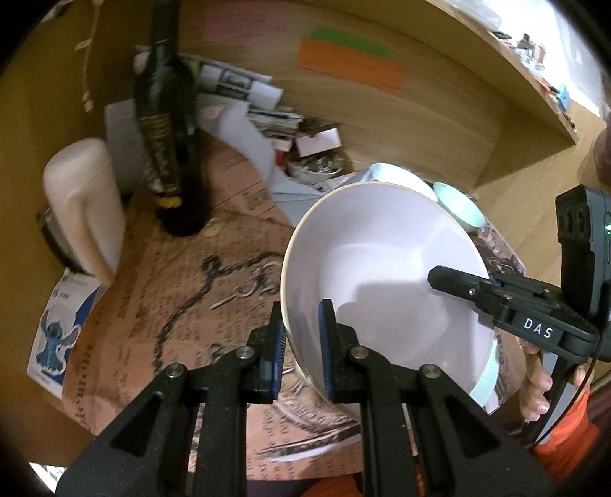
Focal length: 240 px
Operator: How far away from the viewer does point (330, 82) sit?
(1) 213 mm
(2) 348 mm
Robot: 2
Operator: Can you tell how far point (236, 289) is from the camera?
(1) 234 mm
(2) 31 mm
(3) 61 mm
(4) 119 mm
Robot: 1
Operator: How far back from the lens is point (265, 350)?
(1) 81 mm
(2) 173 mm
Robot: 1
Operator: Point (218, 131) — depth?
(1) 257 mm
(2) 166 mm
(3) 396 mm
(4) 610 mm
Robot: 1
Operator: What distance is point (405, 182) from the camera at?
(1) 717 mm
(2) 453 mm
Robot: 2
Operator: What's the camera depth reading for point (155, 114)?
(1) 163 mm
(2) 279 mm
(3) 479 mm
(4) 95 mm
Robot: 1
